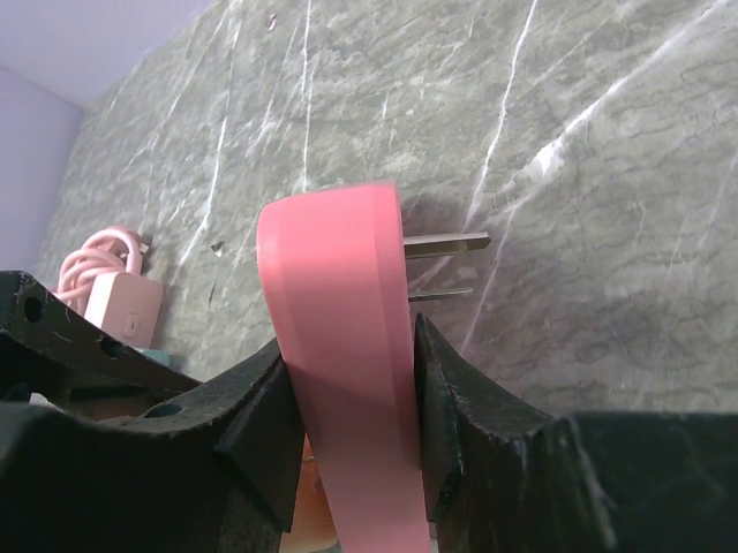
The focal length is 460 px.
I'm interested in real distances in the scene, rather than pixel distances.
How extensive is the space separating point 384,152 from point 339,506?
0.571ft

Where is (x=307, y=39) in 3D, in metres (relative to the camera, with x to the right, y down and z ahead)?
(-0.051, -0.171, 0.329)

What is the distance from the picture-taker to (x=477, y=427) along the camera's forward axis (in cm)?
6.2

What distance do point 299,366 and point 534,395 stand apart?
0.10 meters

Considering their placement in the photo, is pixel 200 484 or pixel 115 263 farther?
pixel 115 263

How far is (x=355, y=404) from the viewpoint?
0.11 meters

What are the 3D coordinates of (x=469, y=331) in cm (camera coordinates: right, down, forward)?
(3.7, 2.3, 18.3)

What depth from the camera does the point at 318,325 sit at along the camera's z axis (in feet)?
0.31

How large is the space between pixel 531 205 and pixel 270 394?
13.3 cm

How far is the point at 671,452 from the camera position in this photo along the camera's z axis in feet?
0.10

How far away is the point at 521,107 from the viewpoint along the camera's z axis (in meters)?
0.20

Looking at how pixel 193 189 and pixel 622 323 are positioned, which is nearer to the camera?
pixel 622 323

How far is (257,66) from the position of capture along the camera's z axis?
1.211 feet

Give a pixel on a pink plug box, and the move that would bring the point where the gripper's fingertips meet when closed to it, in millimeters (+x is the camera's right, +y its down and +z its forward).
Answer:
(110,288), offset (-188, -8, 177)

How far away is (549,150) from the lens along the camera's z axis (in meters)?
0.18

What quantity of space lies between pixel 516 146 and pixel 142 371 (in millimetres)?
174

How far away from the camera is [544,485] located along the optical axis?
0.04 metres

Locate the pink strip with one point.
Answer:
[340, 288]

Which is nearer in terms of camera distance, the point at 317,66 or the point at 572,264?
the point at 572,264
